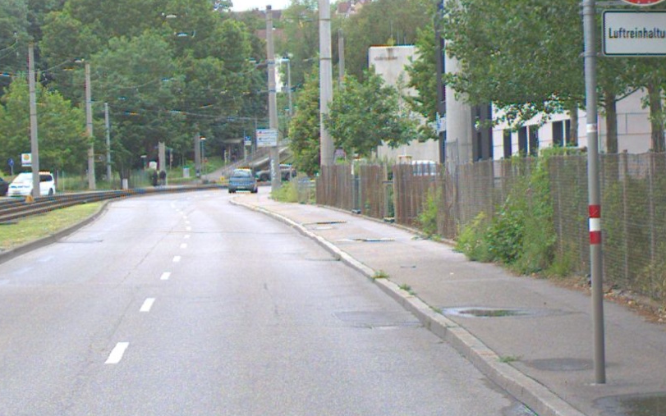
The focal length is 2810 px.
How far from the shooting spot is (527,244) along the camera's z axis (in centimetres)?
4217

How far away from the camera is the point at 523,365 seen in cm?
2234

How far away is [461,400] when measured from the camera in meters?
20.2

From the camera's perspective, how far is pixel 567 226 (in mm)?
38694

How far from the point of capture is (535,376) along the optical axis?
21.1 meters
